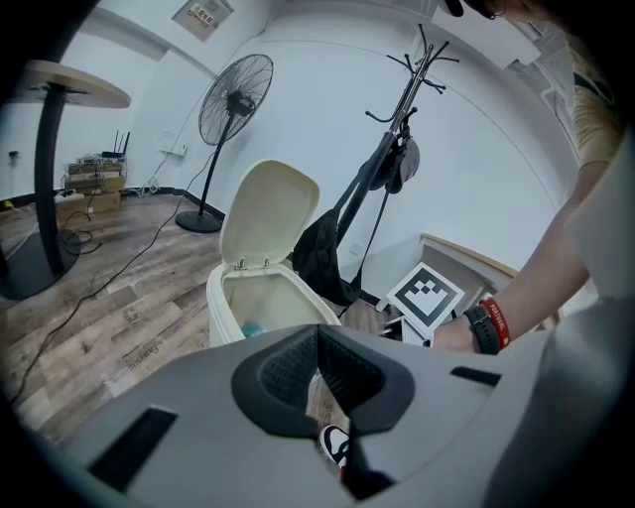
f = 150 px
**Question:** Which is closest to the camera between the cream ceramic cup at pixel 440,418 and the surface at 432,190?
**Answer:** No cream ceramic cup in this image.

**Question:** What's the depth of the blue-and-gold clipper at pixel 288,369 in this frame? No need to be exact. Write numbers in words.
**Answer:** No blue-and-gold clipper in this image.

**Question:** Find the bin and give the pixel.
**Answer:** 229,297

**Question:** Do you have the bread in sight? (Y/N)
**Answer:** N.

